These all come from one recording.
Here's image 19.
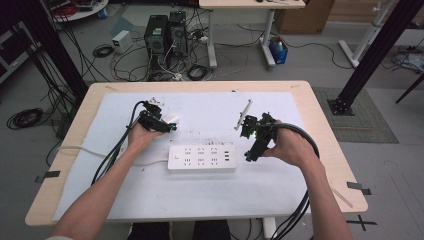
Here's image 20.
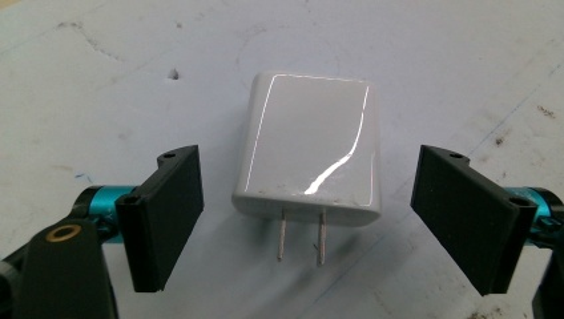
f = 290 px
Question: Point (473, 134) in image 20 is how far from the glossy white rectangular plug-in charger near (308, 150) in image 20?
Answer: 8.5 cm

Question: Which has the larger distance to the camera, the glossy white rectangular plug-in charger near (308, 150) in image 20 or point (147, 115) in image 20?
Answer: point (147, 115) in image 20

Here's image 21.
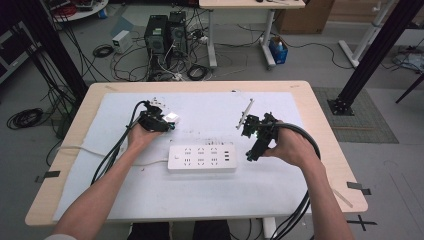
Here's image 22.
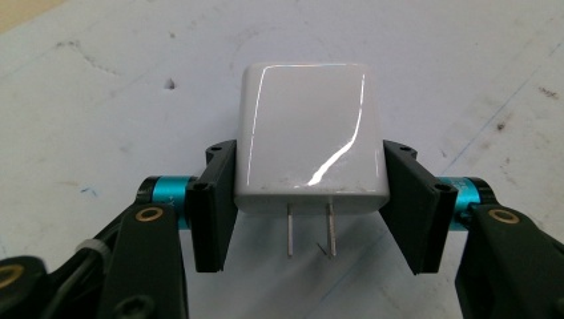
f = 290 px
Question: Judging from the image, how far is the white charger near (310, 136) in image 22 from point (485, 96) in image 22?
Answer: 10.0 cm

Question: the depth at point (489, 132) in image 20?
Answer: 12.9 cm

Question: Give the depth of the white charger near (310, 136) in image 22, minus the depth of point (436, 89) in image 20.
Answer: -5.5 cm

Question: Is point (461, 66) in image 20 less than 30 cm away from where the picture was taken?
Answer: yes

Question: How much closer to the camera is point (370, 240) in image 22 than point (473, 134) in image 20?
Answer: 2.1 cm

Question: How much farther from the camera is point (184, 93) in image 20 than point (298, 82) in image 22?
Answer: 4.5 cm

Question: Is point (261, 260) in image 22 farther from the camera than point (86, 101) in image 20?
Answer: no

